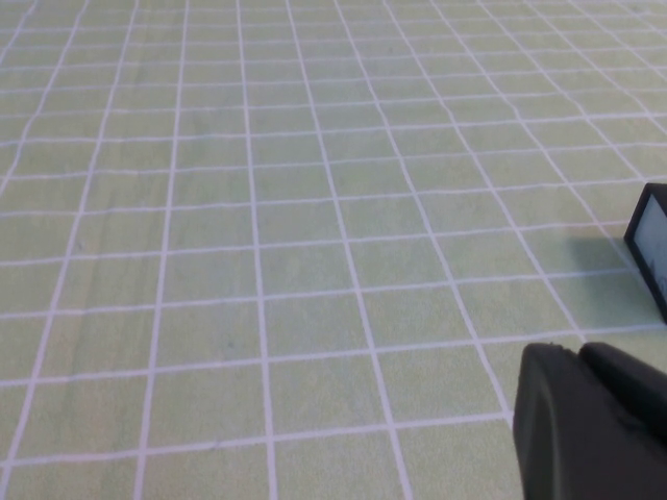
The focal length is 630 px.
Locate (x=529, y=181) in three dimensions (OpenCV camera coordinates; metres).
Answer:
(0.122, -0.047, 0.385)

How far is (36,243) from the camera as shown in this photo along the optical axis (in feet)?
1.098

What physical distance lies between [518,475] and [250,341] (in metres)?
0.124

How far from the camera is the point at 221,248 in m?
0.334

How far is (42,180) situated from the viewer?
1.242ft

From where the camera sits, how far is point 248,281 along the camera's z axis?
31.5 centimetres

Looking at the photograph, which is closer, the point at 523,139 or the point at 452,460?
the point at 452,460

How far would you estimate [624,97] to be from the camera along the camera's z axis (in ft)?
1.551

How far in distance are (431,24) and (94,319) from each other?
42.7 cm

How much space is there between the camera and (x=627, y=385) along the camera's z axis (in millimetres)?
94

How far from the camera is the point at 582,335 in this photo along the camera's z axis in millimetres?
289

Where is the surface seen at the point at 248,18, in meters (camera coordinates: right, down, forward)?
(-0.075, -0.224, 0.590)

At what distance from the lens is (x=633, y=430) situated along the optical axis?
8.3 centimetres

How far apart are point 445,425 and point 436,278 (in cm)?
8.7

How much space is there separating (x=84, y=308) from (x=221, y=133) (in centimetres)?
17.2

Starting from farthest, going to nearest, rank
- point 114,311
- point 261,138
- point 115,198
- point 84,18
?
point 84,18
point 261,138
point 115,198
point 114,311

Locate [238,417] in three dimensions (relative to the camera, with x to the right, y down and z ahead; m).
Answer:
(-0.037, 0.064, 0.254)

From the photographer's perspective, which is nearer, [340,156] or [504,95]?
[340,156]

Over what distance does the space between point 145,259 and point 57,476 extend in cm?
12.2

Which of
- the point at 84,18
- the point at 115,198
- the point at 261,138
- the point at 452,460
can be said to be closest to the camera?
the point at 452,460

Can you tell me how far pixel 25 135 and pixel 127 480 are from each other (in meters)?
0.278

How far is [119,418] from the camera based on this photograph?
25.3 centimetres

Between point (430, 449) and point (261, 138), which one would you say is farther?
point (261, 138)
